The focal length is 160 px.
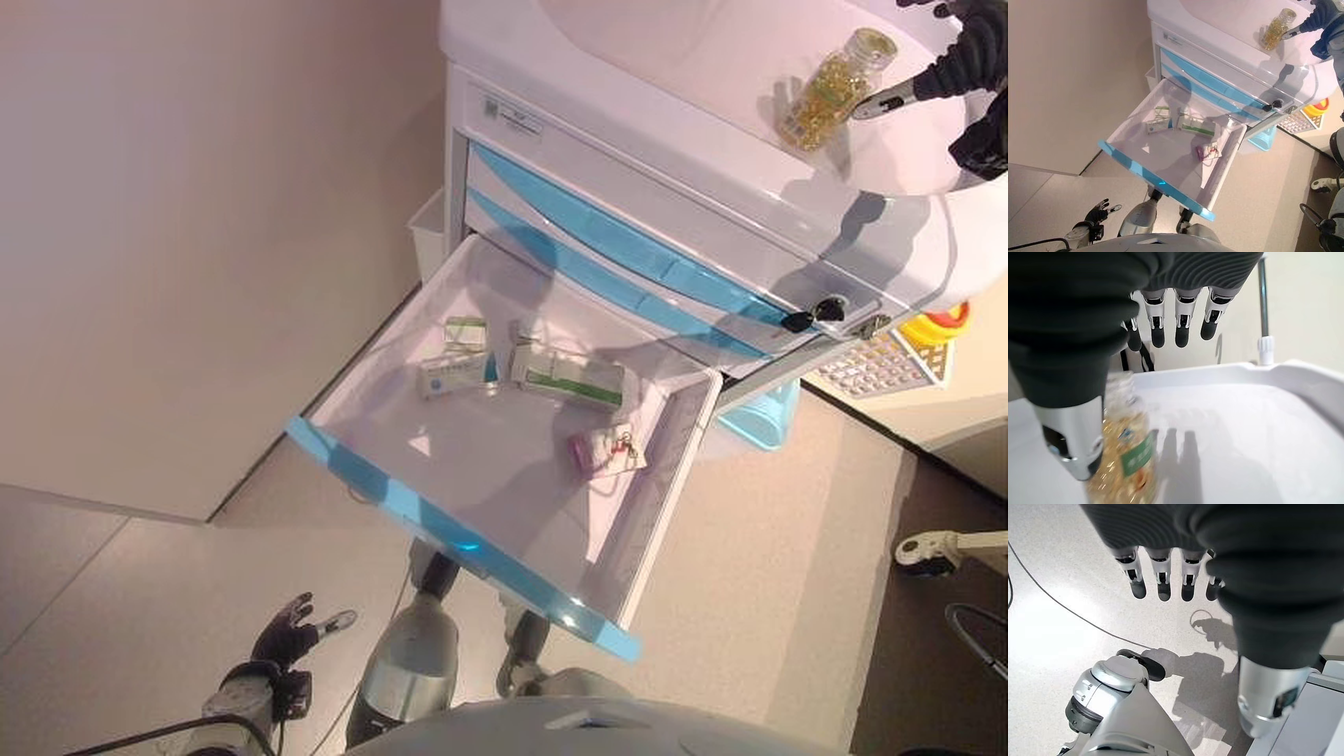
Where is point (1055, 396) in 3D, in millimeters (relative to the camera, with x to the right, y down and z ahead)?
(-31, 4, 43)

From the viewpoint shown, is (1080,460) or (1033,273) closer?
(1033,273)

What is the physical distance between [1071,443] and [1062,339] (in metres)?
0.035

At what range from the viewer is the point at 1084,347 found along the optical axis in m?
0.039

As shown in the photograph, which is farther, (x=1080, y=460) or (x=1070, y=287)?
(x=1080, y=460)

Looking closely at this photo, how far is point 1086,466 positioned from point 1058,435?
0.019 meters

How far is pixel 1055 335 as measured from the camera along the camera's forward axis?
36 mm

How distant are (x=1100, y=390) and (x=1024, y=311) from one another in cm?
2.6

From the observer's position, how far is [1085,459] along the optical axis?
59mm

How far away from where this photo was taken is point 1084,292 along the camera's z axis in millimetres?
33

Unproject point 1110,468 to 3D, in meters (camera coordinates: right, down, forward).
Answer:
(-0.034, 0.049, 0.088)

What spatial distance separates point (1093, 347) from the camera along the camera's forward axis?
0.040 meters

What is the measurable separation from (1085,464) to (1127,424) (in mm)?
28

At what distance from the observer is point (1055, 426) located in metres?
0.048

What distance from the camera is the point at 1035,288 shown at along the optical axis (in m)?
0.031

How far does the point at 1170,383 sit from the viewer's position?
41.1 centimetres

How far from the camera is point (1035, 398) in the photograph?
0.140 feet

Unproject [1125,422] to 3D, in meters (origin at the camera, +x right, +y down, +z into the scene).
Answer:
(-0.025, 0.023, 0.085)
